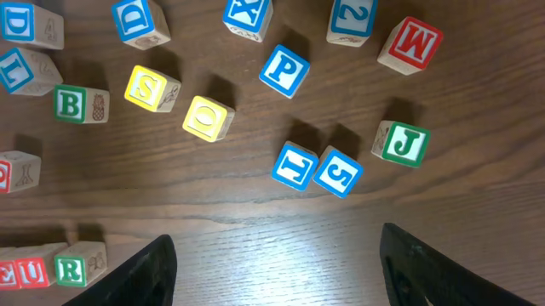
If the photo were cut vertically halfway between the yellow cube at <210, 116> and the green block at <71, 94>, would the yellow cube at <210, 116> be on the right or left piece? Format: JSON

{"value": "right"}

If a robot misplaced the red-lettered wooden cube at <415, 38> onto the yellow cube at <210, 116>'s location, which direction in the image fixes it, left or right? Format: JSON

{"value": "right"}

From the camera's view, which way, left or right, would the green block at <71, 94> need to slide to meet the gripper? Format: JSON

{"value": "right"}

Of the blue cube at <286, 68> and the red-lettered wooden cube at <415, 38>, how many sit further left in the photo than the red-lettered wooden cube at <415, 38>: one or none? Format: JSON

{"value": "one"}

